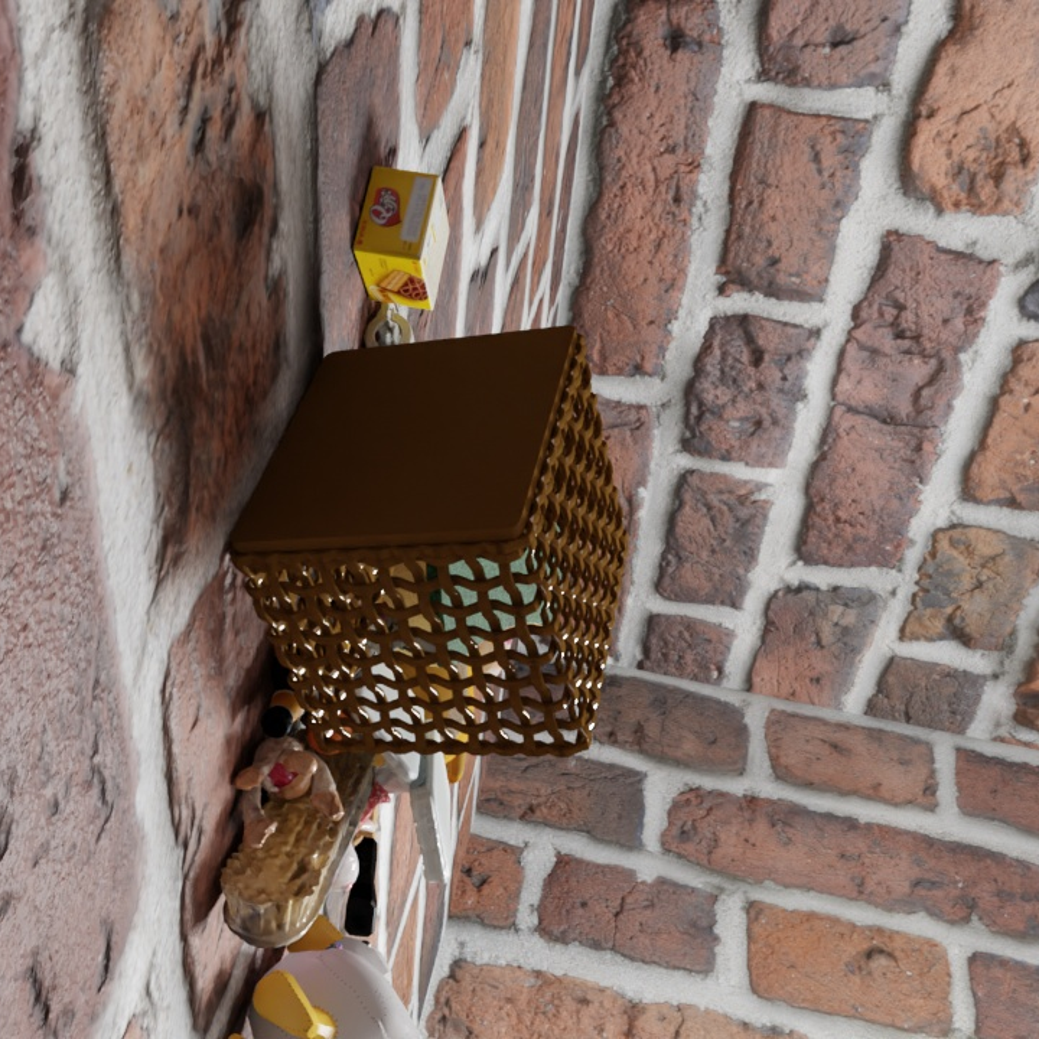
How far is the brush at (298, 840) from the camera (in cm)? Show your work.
Edges: (333, 753), (248, 945)
Actual span across the view ≈ 18.2 cm
Apparent span = √((333 - 248)² + (945 - 753)²) = 210 px
Focal length ≈ 1320 px
Distance = focal length · actual span / apparent span = 1320 · 18.2 / 210 = 114.4 cm
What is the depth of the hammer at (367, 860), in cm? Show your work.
Edges: (374, 767), (349, 934)
Actual span across the view ≈ 18.6 cm
Apparent span = √((374 - 349)² + (934 - 767)²) = 169 px
Distance = focal length · actual span / apparent span = 1320 · 18.6 / 169 = 145.3 cm
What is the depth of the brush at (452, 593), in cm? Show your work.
Edges: (378, 603), (538, 584)
Actual span across the view ≈ 16.2 cm
Apparent span = √((538 - 378)² + (603 - 584)²) = 161 px
Distance = focal length · actual span / apparent span = 1320 · 16.2 / 161 = 132.8 cm
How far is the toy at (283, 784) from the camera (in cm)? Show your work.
Edges: (242, 841), (344, 809)
Actual span across the view ≈ 8.8 cm
Apparent span = √((344 - 242)² + (841 - 809)²) = 107 px
Distance = focal length · actual span / apparent span = 1320 · 8.8 / 107 = 108.6 cm
